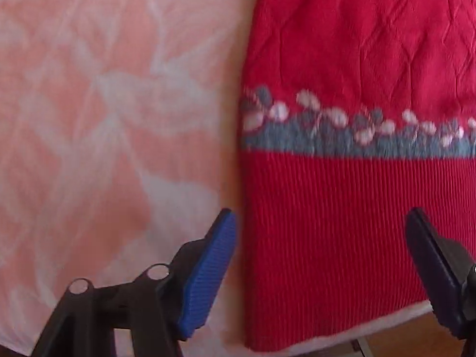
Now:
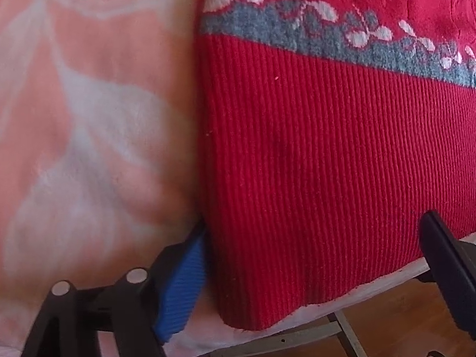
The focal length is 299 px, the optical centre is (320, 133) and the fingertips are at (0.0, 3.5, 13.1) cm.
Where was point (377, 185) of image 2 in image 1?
[379, 249]
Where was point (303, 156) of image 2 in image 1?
[319, 235]
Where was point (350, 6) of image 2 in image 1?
[359, 107]
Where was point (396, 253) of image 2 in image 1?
[394, 298]
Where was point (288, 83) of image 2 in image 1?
[308, 181]
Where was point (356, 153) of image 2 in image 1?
[361, 229]
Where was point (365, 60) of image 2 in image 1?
[370, 154]
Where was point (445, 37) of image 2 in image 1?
[447, 116]
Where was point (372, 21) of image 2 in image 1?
[377, 117]
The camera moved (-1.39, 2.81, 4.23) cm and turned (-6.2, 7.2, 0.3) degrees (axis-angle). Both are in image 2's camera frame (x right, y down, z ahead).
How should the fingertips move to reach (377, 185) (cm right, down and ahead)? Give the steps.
Match in image 1: (379, 249)
Lens distortion: too large to triangulate
Estimated depth ≈ 13.6 cm
Right of the camera ≈ 2.7 cm
Down from the camera ≈ 2.5 cm
Offset = (right, down, depth) − fingertips = (2.7, 2.5, 13.6) − (0.0, 3.5, 13.1) = (2.7, -1.0, 0.5) cm
Between the fingers? maybe
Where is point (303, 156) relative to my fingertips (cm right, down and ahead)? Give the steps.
Match in image 1: (319, 235)
Lens distortion: too large to triangulate
Estimated depth ≈ 11.6 cm
Right of the camera = (x − centre x) × depth ÷ focal length = (303 − 320) × 11.6 ÷ 299 = -0.7 cm
Down from the camera = (y − centre y) × depth ÷ focal length = (156 − 133) × 11.6 ÷ 299 = 0.9 cm
Offset = (right, down, depth) − fingertips = (-0.7, 0.9, 11.6) − (0.0, 3.5, 13.1) = (-0.7, -2.6, -1.5) cm
Between the fingers? no
